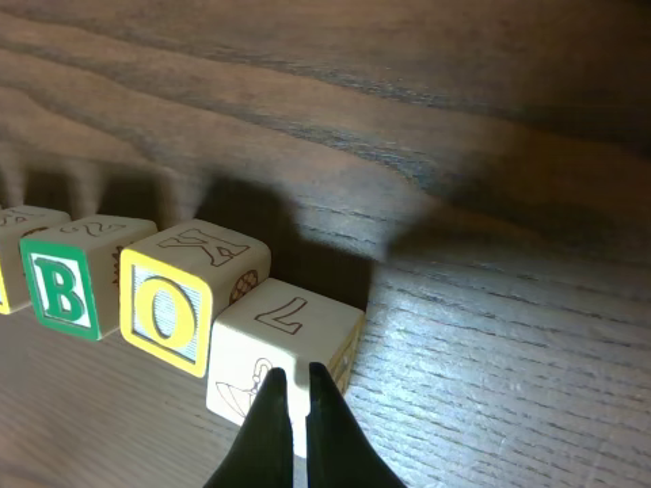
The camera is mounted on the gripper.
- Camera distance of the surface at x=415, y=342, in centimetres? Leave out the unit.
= 12.1
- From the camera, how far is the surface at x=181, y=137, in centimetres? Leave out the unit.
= 13.0
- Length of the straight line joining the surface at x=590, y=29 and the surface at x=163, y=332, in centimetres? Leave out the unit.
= 11.7
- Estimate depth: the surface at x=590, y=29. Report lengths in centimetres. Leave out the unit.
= 8.8
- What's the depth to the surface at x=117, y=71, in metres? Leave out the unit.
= 0.131
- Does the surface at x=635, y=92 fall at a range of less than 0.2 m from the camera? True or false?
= True.
